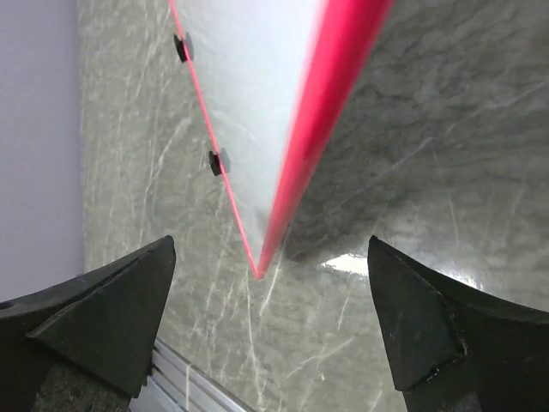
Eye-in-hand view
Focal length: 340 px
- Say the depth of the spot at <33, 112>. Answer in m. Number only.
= 0.703
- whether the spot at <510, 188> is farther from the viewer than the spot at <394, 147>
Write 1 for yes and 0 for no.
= 0
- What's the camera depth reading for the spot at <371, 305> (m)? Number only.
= 0.243
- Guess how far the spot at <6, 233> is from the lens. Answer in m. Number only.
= 0.688
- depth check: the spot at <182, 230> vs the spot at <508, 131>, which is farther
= spot at <182, 230>
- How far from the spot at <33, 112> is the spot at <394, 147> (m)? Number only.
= 0.782
